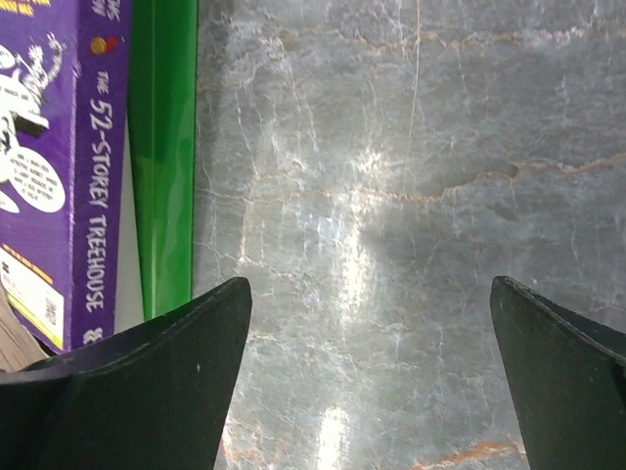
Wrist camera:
### How much reach is still needed along the approach axis to get level with the purple book at <43, 46>? Reply in plain English.
To be level with the purple book at <43, 46>, the gripper must still advance 0.081 m.

### left or right for the purple book at <43, 46>
Reply in plain English.
For alignment with the purple book at <43, 46>, the direction of travel is left.

